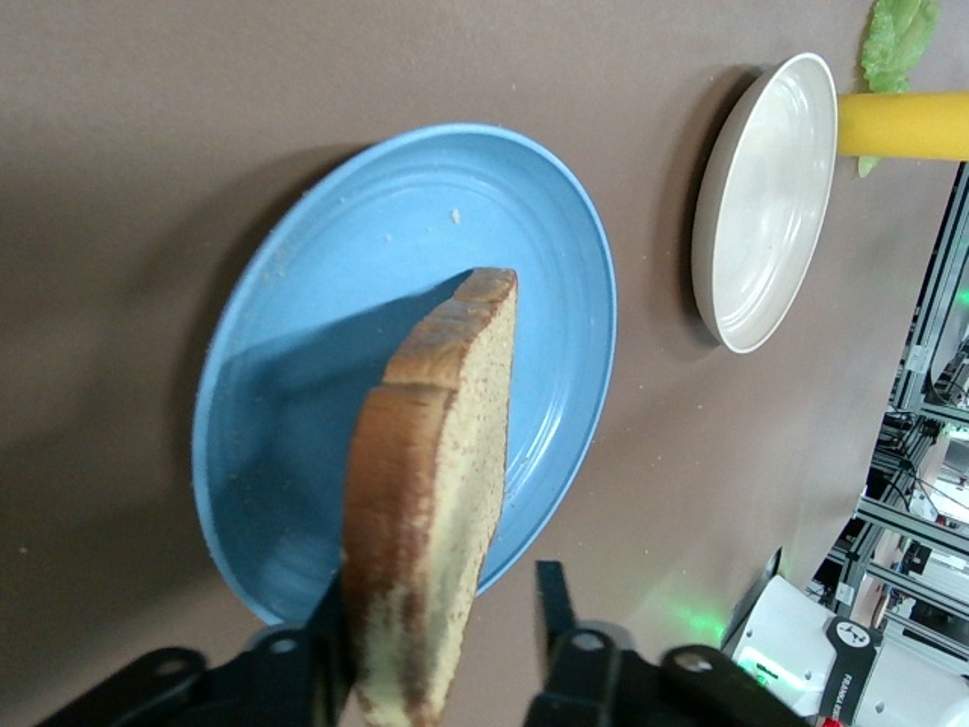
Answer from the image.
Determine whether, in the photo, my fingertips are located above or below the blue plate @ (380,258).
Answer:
Below
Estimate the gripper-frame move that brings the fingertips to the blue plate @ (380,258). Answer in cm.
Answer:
Left by 2.7 centimetres, up by 9.7 centimetres, forward by 4.5 centimetres
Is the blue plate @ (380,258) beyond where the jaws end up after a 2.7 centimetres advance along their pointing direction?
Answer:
Yes
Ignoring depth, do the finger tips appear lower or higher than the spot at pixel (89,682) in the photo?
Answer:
Higher
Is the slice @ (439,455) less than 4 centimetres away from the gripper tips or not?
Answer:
No
